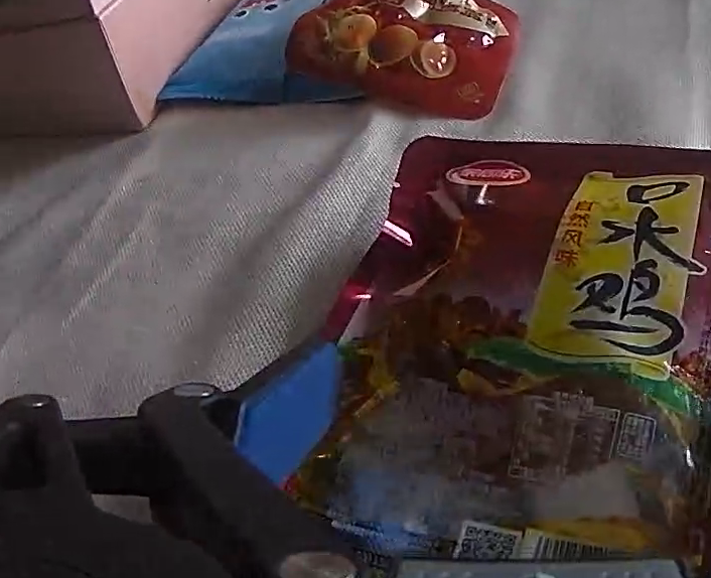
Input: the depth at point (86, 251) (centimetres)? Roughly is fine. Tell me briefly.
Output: Depth: 24 centimeters.
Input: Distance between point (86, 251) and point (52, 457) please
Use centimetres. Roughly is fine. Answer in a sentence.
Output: My estimate is 16 centimeters.
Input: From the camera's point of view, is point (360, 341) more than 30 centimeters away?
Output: no
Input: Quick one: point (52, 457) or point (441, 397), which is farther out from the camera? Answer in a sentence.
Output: That's point (441, 397).
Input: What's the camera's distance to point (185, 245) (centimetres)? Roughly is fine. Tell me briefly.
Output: Somewhere near 23 centimeters.
